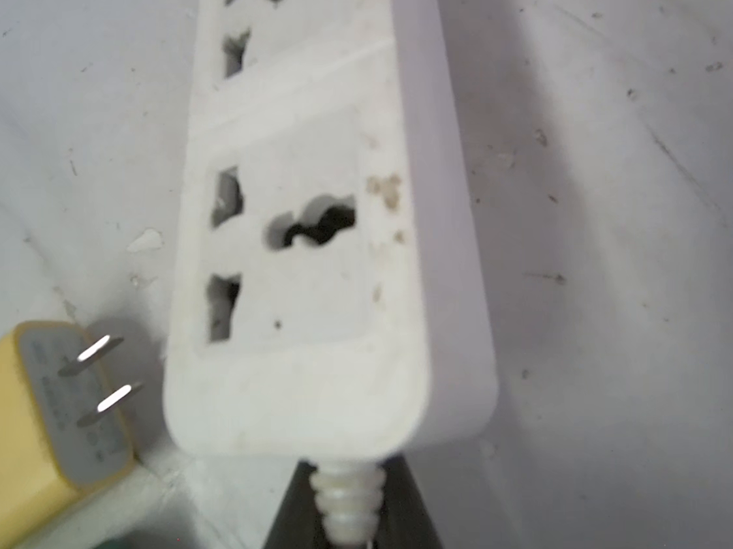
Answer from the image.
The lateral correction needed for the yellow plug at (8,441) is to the left.
